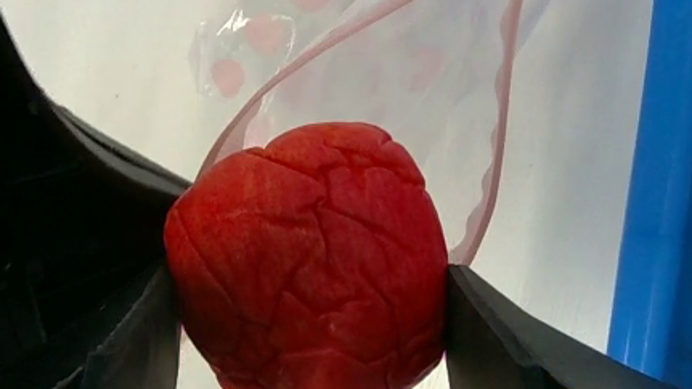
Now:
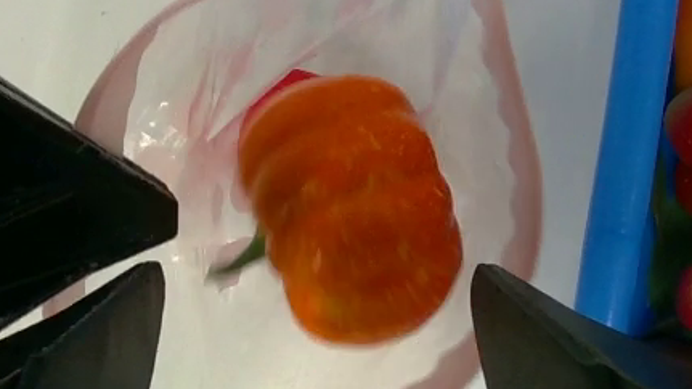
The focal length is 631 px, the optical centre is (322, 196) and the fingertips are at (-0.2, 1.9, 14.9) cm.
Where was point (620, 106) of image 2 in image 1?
[653, 104]
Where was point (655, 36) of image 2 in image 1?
[688, 37]
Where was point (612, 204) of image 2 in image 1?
[650, 203]
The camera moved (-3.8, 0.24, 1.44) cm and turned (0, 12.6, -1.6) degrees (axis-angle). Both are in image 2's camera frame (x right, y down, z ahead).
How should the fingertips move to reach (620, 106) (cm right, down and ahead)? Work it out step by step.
Match in image 1: (653, 104)
Lens distortion: small
With the camera's turn undone = (653, 104) rotated by (0, -12.6, 1.6) degrees = (494, 118)
Parallax in x = 494 - 620 = -126 px
Pixels from centre = 494 - 322 = 172 px
Depth = (focal length · move right - pixels from centre · move ahead) / parallax = (631 · (-3.8) - 172 · 1.44) / (-126) = (-2397.8 - 247.68) / (-126) = -2645.48 / (-126) = 21.0 cm
Right of the camera = (x - centre x) · depth / focal length = (620 - 322) · 21.0 / 631 = 9.9 cm
Down from the camera = (y - centre y) · depth / focal length = (106 - 196) · 21.0 / 631 = -3.0 cm
From the fingertips = (right, down, depth) - fingertips = (9.9, -3.0, 21.0) - (-0.2, 1.9, 14.9) = (10.1, -4.9, 6.1) cm
Between the fingers? no
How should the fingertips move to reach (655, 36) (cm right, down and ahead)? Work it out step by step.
Match in image 1: (688, 37)
Lens distortion: small
With the camera's turn undone = (688, 37) rotated by (0, -12.6, 1.6) degrees = (525, 59)
Parallax in x = 525 - 655 = -130 px
Pixels from centre = 525 - 322 = 203 px
Depth = (focal length · move right - pixels from centre · move ahead) / parallax = (631 · (-3.8) - 203 · 1.44) / (-130) = (-2397.8 - 292.32) / (-130) = -2690.12 / (-130) = 20.7 cm
Right of the camera ≈ 11.1 cm
Down from the camera ≈ -5.3 cm
From the fingertips = (right, down, depth) - fingertips = (11.1, -5.3, 20.7) - (-0.2, 1.9, 14.9) = (11.3, -7.2, 5.8) cm
Between the fingers? no
